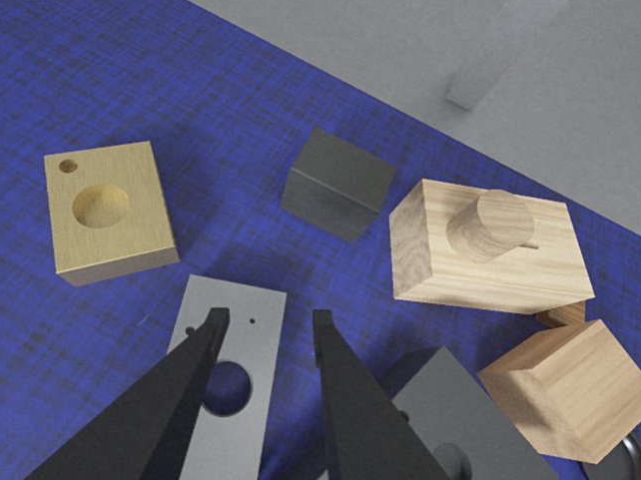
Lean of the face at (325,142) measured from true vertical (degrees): 90 deg
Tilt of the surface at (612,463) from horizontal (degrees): 0 deg
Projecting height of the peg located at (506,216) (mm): 33 mm
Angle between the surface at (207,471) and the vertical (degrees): 90 deg
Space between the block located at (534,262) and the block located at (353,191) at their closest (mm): 20 mm
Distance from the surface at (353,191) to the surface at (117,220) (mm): 171 mm
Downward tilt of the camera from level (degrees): 61 deg
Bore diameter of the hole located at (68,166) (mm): 12 mm
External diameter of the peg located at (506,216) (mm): 39 mm
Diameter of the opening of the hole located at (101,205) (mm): 36 mm
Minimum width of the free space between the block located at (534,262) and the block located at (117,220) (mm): 172 mm
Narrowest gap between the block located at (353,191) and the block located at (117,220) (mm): 89 mm
